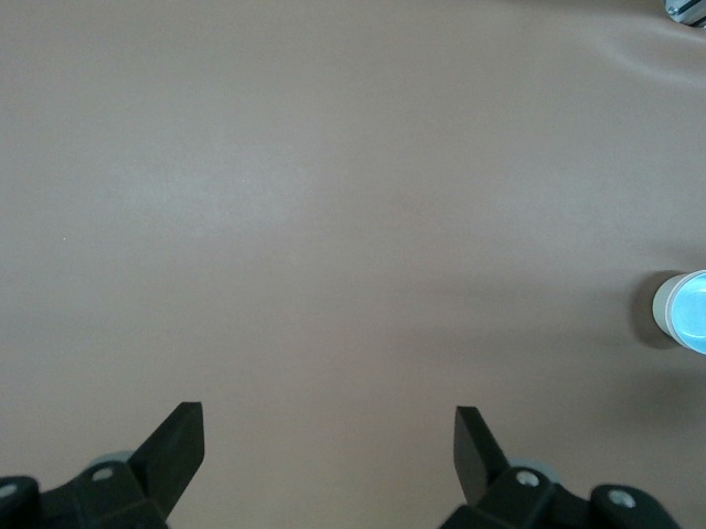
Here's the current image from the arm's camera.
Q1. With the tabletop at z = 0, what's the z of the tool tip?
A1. Approximately 19.1 inches.

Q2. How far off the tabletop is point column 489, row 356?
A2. Approximately 0.0 inches.

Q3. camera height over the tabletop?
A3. Approximately 25.4 inches.

